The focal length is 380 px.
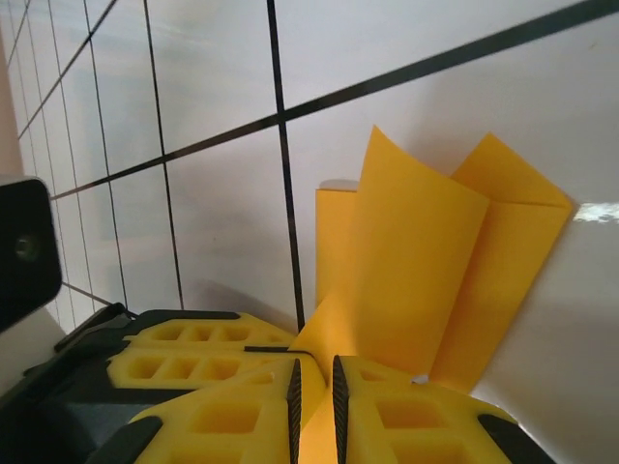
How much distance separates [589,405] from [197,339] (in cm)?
11.2

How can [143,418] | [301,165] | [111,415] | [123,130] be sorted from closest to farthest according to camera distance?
[143,418] → [111,415] → [301,165] → [123,130]

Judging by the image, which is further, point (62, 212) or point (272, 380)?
point (62, 212)

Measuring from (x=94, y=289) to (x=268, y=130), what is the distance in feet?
0.96

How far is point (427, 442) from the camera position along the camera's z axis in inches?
2.21

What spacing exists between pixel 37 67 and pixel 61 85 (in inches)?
4.07

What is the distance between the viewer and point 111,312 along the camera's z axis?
0.563ft

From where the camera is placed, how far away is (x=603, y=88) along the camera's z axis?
67 mm

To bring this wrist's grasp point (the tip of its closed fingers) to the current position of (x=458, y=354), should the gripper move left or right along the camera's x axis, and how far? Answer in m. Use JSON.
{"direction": "right", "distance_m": 0.035}

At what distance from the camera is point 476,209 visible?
7.8 cm

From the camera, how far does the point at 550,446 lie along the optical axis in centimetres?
8.1

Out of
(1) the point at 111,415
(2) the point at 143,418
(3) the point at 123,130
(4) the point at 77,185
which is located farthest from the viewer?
(4) the point at 77,185

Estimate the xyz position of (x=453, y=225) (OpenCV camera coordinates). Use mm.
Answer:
(30, -2, 80)

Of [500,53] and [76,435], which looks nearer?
[500,53]

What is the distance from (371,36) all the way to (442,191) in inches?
1.94

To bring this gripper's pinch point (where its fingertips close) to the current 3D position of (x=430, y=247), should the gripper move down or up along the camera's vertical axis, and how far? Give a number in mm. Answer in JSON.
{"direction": "up", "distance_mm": 32}

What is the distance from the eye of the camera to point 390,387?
0.07 meters

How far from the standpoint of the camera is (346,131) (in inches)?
4.36

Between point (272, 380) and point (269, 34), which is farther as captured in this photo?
point (269, 34)

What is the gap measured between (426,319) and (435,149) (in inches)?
1.60

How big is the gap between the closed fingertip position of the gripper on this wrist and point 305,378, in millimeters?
25

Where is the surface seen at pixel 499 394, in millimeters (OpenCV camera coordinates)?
(44, 37, 88)

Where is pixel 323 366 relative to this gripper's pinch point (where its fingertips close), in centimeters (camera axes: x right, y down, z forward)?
(0.2, 0.7, 2.7)

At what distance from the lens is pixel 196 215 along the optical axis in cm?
18.4

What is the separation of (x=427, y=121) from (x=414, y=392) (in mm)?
61

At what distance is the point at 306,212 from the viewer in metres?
0.13

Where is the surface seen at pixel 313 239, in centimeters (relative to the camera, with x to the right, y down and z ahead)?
(0.2, 0.1, 12.7)
